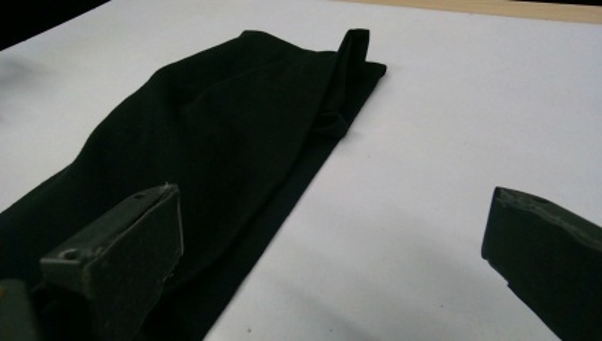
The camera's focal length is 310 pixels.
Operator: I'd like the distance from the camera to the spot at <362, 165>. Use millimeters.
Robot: 215 millimeters
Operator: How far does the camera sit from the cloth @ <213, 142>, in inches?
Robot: 9.5 inches
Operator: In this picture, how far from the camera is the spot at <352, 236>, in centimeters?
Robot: 18.0 centimeters
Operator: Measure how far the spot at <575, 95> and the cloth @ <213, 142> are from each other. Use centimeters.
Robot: 27.4 centimeters
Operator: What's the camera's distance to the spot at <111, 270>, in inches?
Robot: 2.3 inches
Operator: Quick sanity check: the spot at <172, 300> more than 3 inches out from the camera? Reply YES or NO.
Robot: YES
